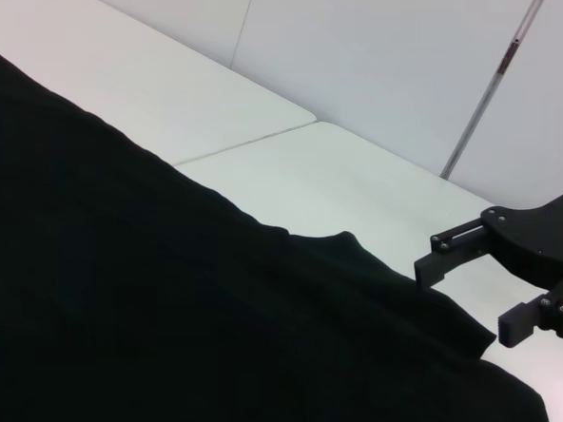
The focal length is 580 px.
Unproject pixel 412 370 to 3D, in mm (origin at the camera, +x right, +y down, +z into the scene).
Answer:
(91, 111, 407)

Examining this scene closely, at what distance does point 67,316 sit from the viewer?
1.127 feet

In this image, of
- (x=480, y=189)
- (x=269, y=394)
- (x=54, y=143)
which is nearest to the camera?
(x=269, y=394)

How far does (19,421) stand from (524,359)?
38.4cm

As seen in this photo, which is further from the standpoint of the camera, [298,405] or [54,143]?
[54,143]

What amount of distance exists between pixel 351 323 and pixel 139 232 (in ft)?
0.57

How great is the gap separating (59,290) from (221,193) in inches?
8.63

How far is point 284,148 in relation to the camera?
0.71 metres

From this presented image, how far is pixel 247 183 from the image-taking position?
1.931 ft

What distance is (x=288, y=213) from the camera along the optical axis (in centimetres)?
56.3

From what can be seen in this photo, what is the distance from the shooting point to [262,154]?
0.67 m

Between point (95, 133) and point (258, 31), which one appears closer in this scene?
point (95, 133)

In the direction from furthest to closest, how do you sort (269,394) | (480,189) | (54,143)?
(480,189) → (54,143) → (269,394)

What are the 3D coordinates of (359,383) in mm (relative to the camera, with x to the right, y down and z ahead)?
(51, 112, 378)

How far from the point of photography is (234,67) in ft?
3.03

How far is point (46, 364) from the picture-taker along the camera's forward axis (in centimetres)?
31.0

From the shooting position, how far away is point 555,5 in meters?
0.71

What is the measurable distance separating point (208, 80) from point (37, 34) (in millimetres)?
228

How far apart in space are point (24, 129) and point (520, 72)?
23.13 inches

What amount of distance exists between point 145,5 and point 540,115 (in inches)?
24.76

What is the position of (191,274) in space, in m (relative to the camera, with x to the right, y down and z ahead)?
(-0.065, 0.046, 0.417)

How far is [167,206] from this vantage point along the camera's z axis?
48.2cm

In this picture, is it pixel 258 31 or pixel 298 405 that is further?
pixel 258 31
